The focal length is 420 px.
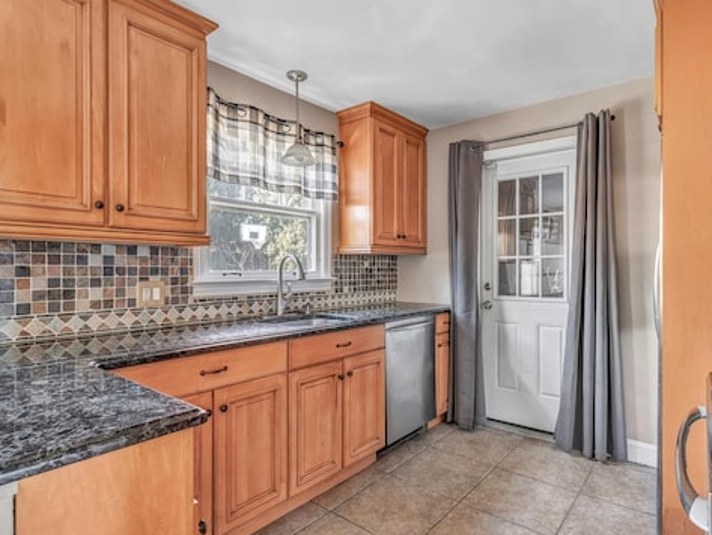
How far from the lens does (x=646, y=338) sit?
2.53 m

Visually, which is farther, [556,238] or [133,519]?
[556,238]

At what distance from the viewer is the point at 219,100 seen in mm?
2487

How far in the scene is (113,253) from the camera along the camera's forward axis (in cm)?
210

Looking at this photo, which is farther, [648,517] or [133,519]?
[648,517]

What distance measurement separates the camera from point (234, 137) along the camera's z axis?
256cm

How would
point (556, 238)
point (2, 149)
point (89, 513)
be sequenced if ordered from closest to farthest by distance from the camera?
point (89, 513)
point (2, 149)
point (556, 238)

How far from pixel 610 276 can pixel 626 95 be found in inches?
46.8

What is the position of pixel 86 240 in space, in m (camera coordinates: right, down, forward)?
(-1.08, -0.10, 1.77)

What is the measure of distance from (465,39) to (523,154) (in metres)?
1.15

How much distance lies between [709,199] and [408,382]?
1969mm

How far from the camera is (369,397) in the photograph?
2.55 metres

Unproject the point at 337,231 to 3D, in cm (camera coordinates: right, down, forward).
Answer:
(-12, -27, 323)

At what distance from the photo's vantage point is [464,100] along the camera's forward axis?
3031 mm

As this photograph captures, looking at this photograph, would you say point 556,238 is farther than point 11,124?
Yes

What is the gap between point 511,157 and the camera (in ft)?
10.4

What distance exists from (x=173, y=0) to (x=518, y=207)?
2.49 meters

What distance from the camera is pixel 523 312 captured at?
310 centimetres

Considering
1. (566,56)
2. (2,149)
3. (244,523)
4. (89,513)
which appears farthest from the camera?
(566,56)

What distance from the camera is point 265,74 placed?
106 inches

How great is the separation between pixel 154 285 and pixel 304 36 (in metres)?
1.52

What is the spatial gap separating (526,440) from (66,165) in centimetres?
309

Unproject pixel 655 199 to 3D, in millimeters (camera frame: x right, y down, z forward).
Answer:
(1891, -424, 2516)
